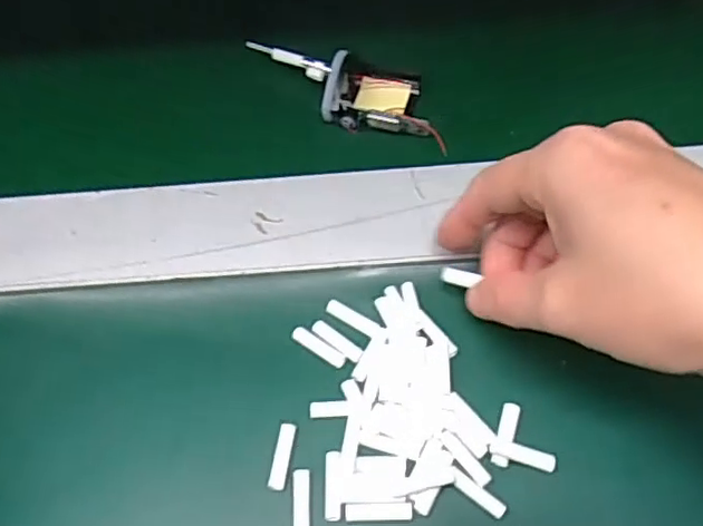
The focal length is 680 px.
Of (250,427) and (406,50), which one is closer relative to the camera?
(250,427)

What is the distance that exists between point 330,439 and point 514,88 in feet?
1.721

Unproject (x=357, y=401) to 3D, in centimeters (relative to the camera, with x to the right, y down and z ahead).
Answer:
(0.2, 5.1, 25.1)

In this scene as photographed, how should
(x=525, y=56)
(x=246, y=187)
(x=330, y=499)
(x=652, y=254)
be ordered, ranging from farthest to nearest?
1. (x=525, y=56)
2. (x=246, y=187)
3. (x=330, y=499)
4. (x=652, y=254)

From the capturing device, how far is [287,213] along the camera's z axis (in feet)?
0.989

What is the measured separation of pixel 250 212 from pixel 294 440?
0.106m

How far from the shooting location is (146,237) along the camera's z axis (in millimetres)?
297

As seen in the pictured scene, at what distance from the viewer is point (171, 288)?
0.284 m

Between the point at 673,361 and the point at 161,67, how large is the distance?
42.8cm

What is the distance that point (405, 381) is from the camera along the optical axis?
255 millimetres

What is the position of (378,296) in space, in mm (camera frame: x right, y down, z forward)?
(11, 14, 273)

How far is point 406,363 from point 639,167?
0.366 ft

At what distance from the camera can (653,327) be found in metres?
0.180

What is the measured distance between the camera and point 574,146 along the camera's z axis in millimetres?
202

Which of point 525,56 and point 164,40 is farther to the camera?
point 525,56

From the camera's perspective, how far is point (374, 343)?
0.264 metres

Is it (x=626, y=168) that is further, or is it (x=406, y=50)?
(x=406, y=50)

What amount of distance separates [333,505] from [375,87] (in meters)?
0.206

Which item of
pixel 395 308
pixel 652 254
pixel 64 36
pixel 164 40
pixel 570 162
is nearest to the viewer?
pixel 652 254

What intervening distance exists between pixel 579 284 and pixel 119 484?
0.178 meters

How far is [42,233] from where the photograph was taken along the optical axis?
301mm

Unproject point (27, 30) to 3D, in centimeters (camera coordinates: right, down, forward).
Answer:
(-20.6, -14.8, 43.0)

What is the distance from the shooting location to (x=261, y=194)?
0.308 metres
